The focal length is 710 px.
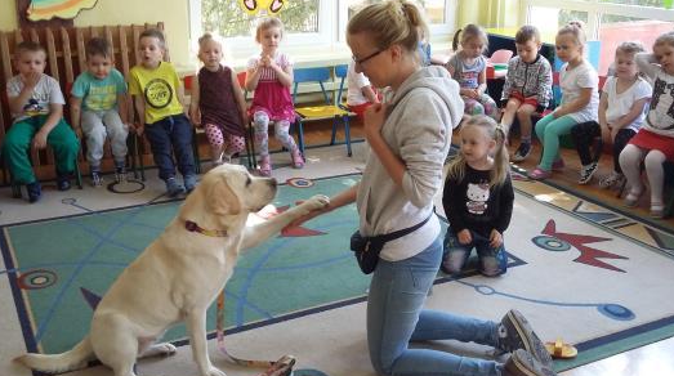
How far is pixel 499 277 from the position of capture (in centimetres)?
343

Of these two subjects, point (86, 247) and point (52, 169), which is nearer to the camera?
point (86, 247)

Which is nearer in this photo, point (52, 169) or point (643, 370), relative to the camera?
point (643, 370)

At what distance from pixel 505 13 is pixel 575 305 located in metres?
4.27

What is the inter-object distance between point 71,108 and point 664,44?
3.85 m

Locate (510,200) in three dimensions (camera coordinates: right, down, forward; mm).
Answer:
(843, 59, 3417)

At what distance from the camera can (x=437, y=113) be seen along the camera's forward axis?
2.09 metres

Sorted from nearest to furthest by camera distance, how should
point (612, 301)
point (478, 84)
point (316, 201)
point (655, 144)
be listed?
point (316, 201) < point (612, 301) < point (655, 144) < point (478, 84)

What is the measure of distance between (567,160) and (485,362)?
347 cm

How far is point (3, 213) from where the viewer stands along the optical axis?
169 inches

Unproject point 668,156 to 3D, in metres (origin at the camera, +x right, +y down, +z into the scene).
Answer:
(2.03, -0.19, 4.31)

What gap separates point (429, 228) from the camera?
7.77 feet

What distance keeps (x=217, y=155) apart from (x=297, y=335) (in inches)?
93.4

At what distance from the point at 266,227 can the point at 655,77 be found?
3.17m

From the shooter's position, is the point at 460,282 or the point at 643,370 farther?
the point at 460,282

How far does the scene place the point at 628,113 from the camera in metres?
4.68

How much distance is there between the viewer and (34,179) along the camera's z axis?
450 centimetres

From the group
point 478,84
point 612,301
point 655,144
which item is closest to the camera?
point 612,301

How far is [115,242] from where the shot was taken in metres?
3.83

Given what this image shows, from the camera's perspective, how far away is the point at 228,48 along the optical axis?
584 centimetres

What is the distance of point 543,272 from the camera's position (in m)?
3.50

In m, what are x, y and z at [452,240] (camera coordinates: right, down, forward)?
(0.57, 0.26, 3.49)

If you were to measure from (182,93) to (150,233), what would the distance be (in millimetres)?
1365
